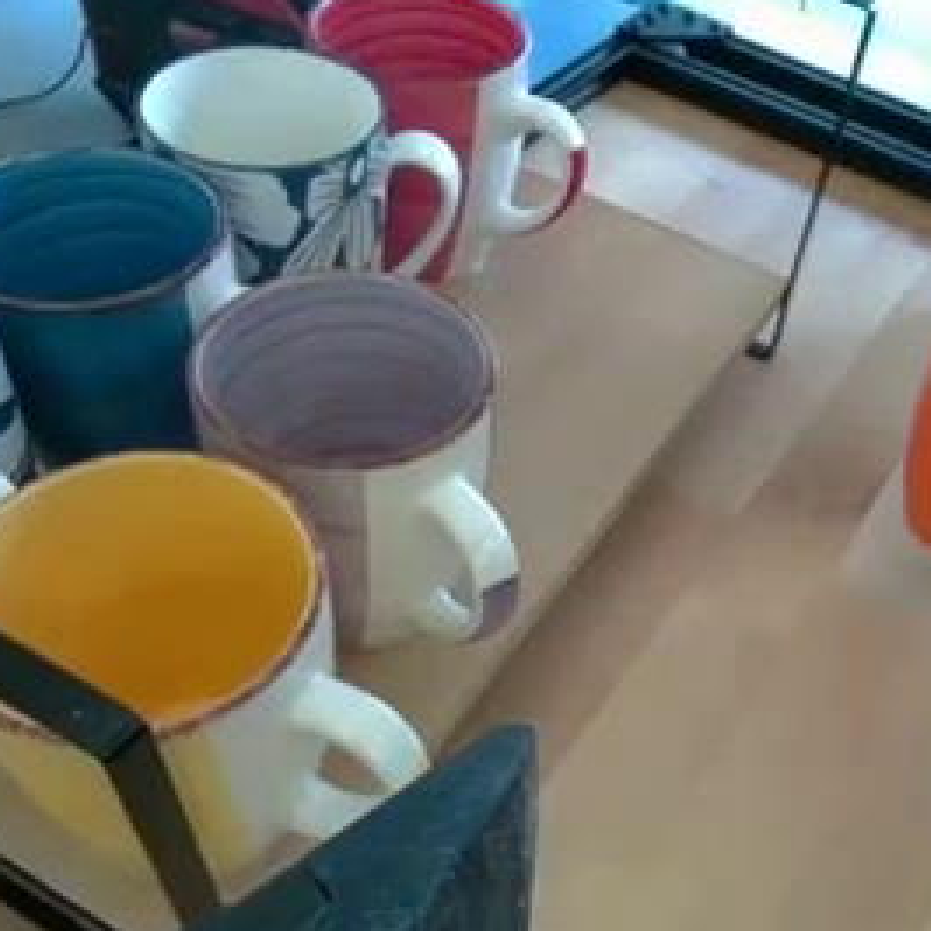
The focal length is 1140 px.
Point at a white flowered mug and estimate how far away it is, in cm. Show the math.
Pixel: (267, 117)
Opposite edges: (185, 167), (455, 155)
Size in the image = √((455 − 185)² + (167 − 155)²) = 270 px
Actual size ≈ 9.5 cm
Depth = focal length × actual size ÷ size in the image = 1140 × 9.5 ÷ 270 = 40.1 cm
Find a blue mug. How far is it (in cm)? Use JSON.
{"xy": [75, 236], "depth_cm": 36.9}
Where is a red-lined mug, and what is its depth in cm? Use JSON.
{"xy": [425, 33], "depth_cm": 46.4}
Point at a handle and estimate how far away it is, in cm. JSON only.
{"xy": [337, 712], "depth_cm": 27.5}
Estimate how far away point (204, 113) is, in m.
0.401
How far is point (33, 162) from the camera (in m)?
0.362
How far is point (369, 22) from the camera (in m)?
0.459
